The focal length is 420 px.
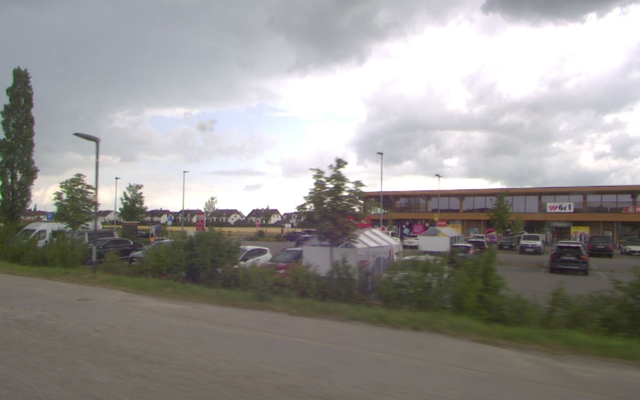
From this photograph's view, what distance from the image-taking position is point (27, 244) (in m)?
21.8

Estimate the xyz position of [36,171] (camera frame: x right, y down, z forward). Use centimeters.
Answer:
(-3002, -290, 4413)

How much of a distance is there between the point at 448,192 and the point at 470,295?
204 ft

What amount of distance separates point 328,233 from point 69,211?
1500 cm

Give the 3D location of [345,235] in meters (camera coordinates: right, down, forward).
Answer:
(0.83, 1.14, 14.03)

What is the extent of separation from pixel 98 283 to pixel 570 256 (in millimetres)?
23338

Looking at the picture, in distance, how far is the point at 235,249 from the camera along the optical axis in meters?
13.6

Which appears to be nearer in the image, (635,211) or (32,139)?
(32,139)

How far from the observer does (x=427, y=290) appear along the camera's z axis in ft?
34.6

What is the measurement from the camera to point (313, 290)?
466 inches

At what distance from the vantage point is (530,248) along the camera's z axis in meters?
39.9

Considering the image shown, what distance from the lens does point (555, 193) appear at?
64.4 meters

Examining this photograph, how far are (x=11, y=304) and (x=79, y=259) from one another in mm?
11456

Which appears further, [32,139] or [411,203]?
[411,203]

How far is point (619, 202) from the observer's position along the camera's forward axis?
2388 inches

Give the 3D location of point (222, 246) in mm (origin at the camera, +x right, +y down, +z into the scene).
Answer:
(-3197, 1466, 13640)

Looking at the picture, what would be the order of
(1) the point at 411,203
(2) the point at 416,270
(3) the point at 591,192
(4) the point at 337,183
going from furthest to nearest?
(1) the point at 411,203, (3) the point at 591,192, (4) the point at 337,183, (2) the point at 416,270

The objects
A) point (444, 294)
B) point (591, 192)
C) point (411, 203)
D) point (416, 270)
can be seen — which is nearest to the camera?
point (444, 294)

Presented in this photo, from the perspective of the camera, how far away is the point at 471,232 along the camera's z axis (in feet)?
208

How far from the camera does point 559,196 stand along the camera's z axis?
211ft

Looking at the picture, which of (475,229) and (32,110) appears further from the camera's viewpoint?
(475,229)

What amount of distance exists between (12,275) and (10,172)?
3751cm

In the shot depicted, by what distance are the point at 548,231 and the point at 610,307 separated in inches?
2178
